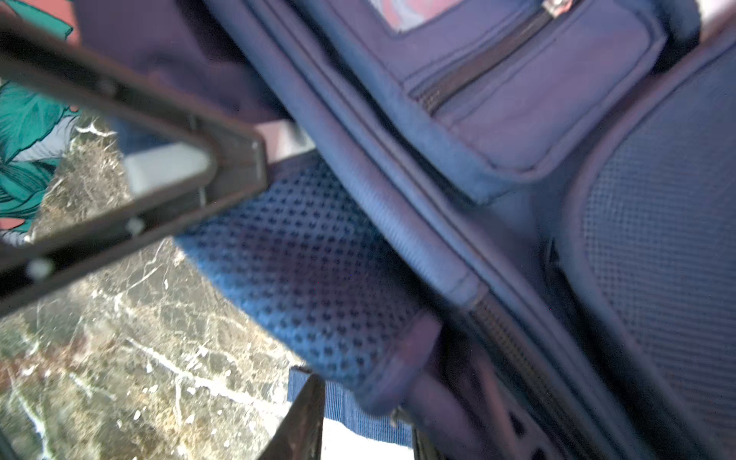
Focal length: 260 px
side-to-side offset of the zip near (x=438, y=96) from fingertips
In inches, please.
0.9 inches right
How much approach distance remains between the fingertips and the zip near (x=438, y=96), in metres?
0.024 metres
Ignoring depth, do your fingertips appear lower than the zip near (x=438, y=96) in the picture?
yes
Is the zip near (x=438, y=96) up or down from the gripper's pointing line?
up
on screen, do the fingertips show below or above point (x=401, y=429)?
above
